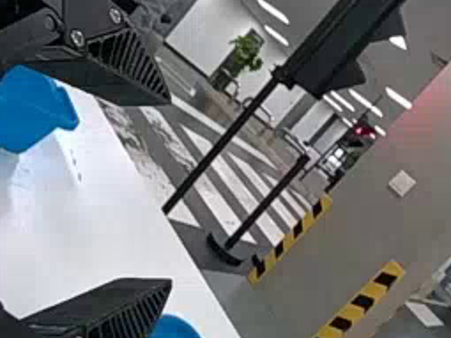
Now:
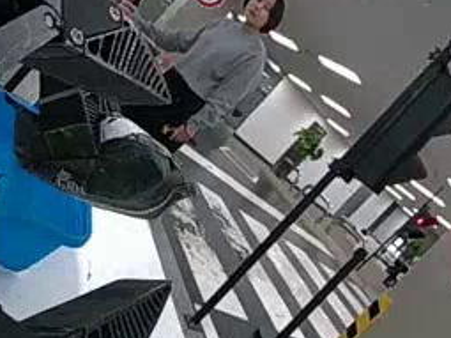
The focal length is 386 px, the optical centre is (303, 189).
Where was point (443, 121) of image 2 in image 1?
[381, 25]
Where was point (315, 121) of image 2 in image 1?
[252, 28]
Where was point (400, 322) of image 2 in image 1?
[340, 218]
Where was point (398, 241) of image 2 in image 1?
[339, 152]
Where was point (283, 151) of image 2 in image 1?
[220, 61]
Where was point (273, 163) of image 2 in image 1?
[209, 75]
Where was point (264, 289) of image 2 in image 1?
[212, 199]
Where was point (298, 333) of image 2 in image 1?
[247, 236]
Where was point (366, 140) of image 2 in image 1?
[308, 45]
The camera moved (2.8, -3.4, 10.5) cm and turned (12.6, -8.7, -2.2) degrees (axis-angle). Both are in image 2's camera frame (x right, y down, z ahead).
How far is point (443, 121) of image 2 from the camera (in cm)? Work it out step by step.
Match in image 1: (381, 25)
Lens distortion: small
Corrected for the turn = (381, 25) rotated by (-12.6, 8.7, 2.2) degrees = (442, 117)
Shift in y = 117 - 121 = -4 px, too small to triangulate
Estimated depth ≈ 194.8 cm
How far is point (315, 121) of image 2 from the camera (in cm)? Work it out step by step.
Match in image 1: (252, 28)
Lens distortion: small
Corrected for the turn = (252, 28) rotated by (-12.6, 8.7, 2.2) degrees = (317, 121)
Shift in x = 317 - 315 = 2 px, too small to triangulate
Estimated depth ≈ 711.0 cm
